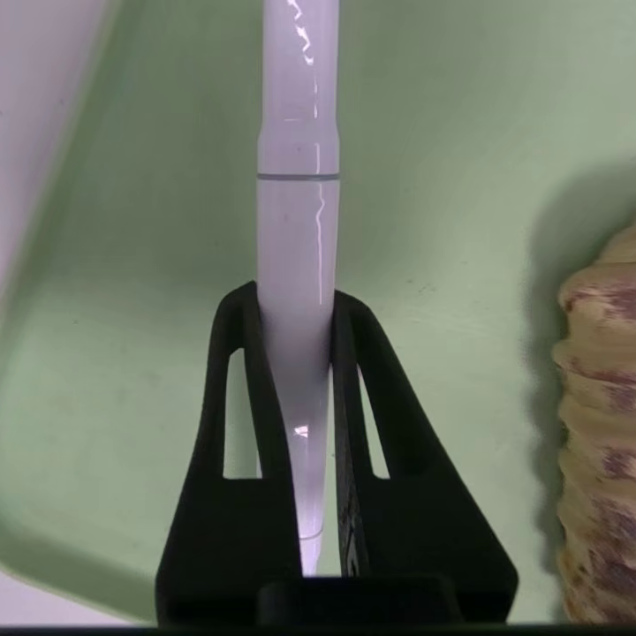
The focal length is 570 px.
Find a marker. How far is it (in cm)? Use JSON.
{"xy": [297, 133], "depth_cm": 12.6}
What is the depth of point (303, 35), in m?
0.121
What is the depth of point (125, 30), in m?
0.134
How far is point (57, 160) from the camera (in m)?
0.147
